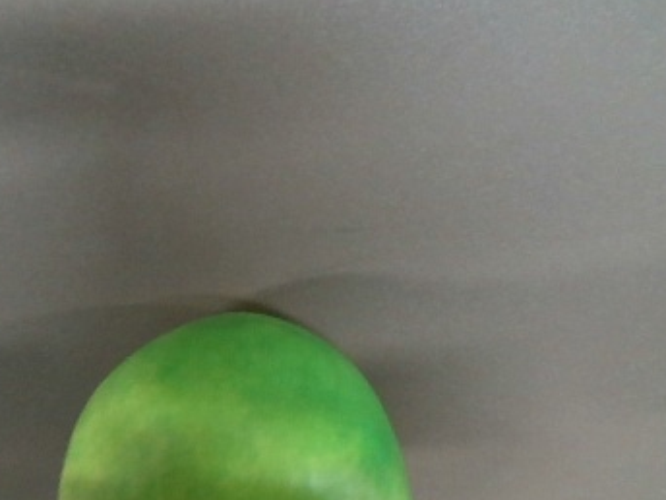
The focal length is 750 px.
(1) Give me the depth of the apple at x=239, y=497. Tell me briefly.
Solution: About 14.8 centimeters.
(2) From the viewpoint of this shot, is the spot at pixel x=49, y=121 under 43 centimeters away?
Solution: Yes.
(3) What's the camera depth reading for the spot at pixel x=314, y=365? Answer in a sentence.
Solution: I'd say 17.5 centimeters.
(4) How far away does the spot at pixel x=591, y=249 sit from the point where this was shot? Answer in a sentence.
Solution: It's roughly 20.5 centimeters from the lens.
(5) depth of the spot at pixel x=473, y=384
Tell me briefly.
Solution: 21.6 centimeters.
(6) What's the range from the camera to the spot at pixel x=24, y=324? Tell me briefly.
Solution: About 19.7 centimeters.
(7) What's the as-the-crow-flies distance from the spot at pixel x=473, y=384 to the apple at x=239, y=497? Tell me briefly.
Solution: Close to 9.0 centimeters.
